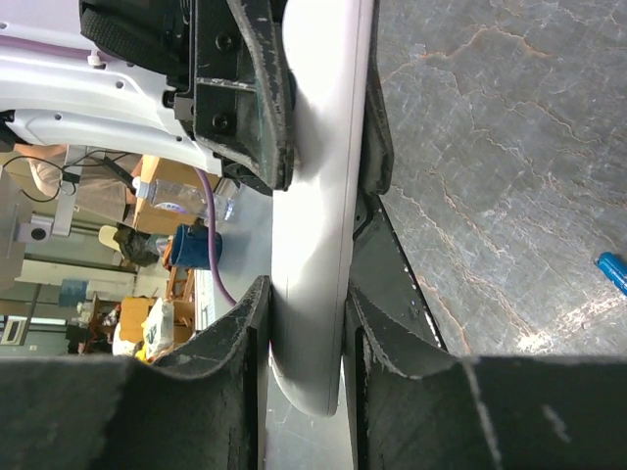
Please report the distance between the lens and the point at (x=142, y=254). 5414 millimeters
What's the depth of the point at (x=607, y=369) in this frame? 33 millimeters
Depth of the blue battery at (x=612, y=270) from the viewer? 206 millimeters
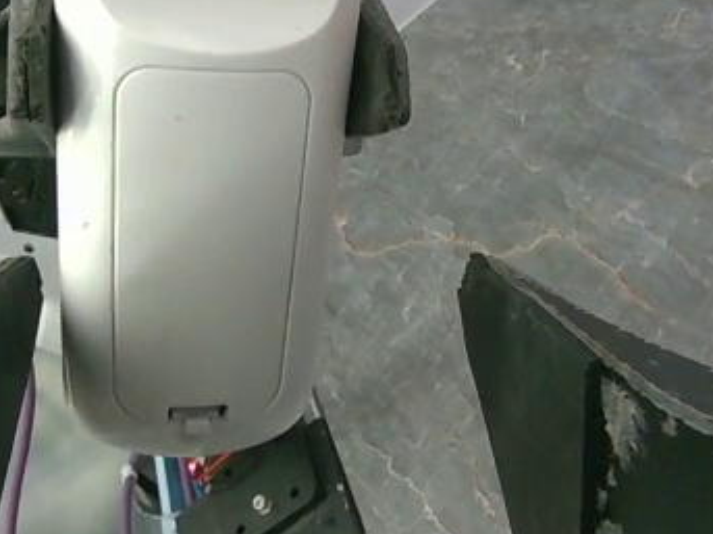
Please report the distance between the lens and the point at (x=285, y=487). 474 millimeters
What's the depth of the battery cover at (x=206, y=237) in this frame? 121 millimeters
Depth of the point at (x=539, y=277) from the viewer? 463 millimeters
